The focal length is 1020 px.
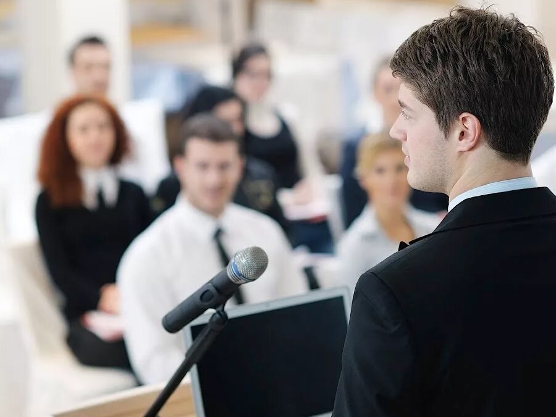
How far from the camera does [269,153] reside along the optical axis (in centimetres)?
443

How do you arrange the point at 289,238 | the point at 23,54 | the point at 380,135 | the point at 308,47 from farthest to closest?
the point at 308,47, the point at 23,54, the point at 289,238, the point at 380,135

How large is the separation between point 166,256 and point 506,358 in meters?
1.81

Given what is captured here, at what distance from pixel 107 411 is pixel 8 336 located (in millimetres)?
1712

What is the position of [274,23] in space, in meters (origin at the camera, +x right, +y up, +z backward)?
(-0.03, 1.44, -7.93)

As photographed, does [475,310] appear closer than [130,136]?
Yes

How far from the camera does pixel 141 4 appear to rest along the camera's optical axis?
27.0ft

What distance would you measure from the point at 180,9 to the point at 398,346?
7574 millimetres

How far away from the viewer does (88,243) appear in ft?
10.9

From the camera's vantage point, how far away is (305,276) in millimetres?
3044

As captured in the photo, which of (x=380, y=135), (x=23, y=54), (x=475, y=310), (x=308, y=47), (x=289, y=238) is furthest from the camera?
(x=308, y=47)

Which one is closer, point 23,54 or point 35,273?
point 35,273

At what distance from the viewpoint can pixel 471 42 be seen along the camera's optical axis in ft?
3.49

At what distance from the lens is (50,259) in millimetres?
3103

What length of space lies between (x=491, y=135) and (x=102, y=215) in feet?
7.95

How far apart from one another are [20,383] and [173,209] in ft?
2.98

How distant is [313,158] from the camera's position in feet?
15.4

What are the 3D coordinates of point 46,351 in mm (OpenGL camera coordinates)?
(-692, -428, -3036)

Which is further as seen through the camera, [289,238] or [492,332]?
[289,238]

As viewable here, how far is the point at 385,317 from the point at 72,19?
4740 millimetres

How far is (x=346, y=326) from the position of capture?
167cm

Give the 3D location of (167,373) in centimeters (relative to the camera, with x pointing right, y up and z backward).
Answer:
(-30, -44, -271)

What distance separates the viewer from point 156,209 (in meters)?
3.55
